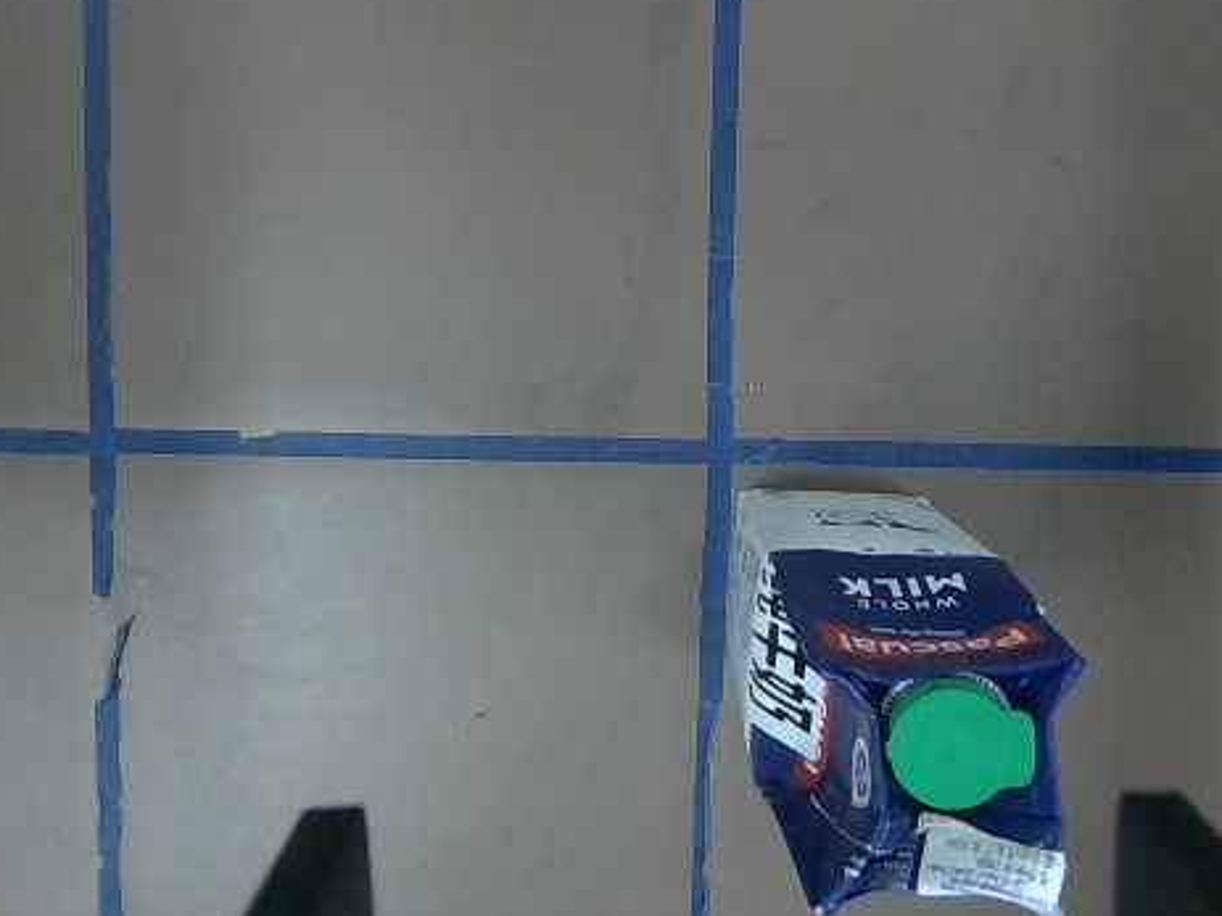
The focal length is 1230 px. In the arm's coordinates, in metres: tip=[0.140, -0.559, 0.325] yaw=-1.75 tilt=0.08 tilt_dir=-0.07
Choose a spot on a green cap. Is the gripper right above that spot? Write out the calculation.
Green cap: pixel (959, 745)
Going straight down, the gripper lands at: (685, 502)
Offset right in the picture ~ 0.061 m
Offset up in the picture ~ -0.036 m
Picture right, in the arm's axes = (cos(yaw), sin(yaw)) = (cos(-1.75), sin(-1.75)) = (-0.178, -0.984)
Picture up, in the arm's axes = (-sin(yaw), cos(yaw)) = (0.984, -0.178)
Move = offset right * picture right + offset up * picture up = 0.061 * (-0.178, -0.984) + (-0.036) * (0.984, -0.178) = (-0.046, -0.054) m
Target = tip + move = (0.140, -0.559) + (-0.046, -0.054) = (0.094, -0.613) m
Length of the move = sqrt((-0.046)**2 + (-0.054)**2) = 0.071 m
Lined up (within 0.02 m)? 0.071 >= 0.02, so no
